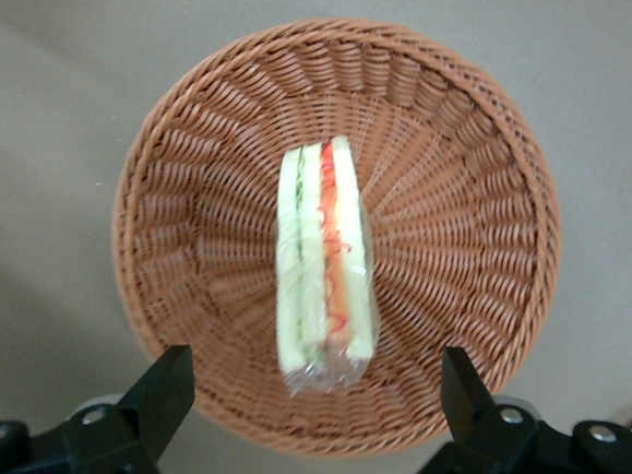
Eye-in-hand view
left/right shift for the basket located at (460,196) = Right by 9.1 cm.
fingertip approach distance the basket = 15.3 cm.
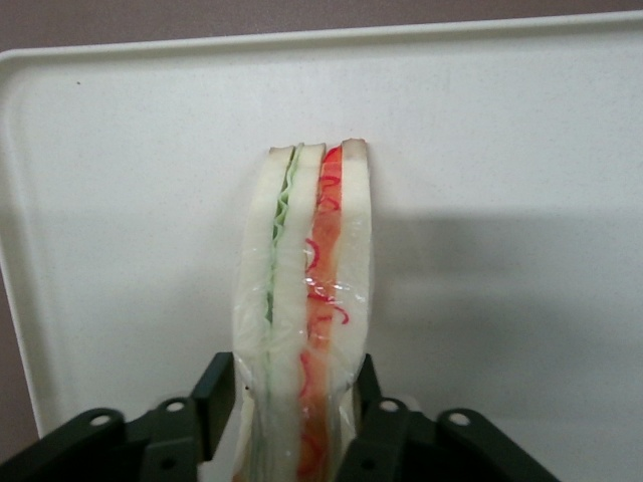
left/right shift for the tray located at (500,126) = Right by 9.3 cm.
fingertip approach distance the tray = 3.1 cm.
